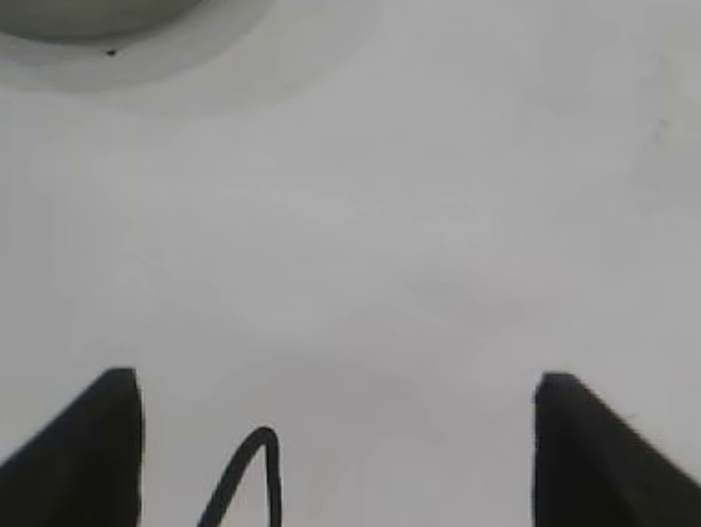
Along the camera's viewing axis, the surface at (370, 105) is 452 millimetres out.
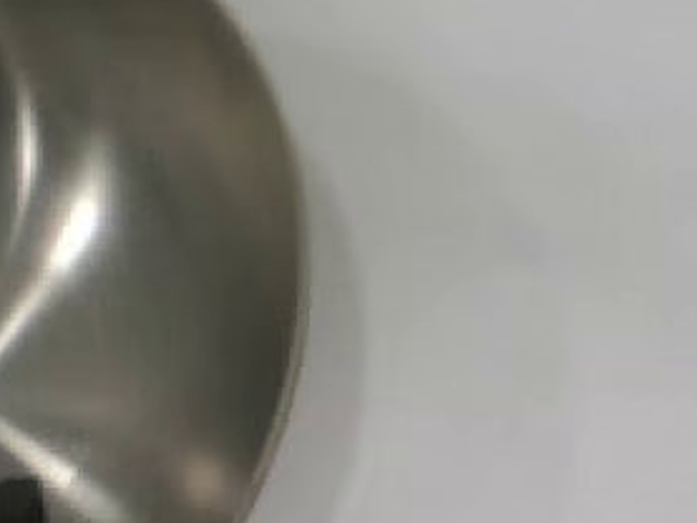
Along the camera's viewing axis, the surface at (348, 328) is 391 millimetres out.
